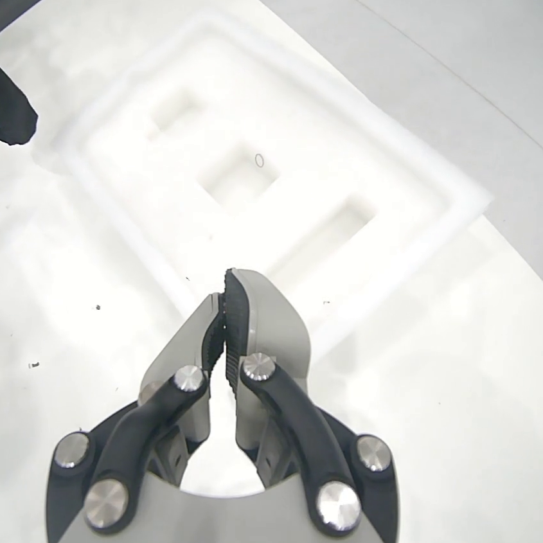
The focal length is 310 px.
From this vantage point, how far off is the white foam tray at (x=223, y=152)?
25.0 centimetres
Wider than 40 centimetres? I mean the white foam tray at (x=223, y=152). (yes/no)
no
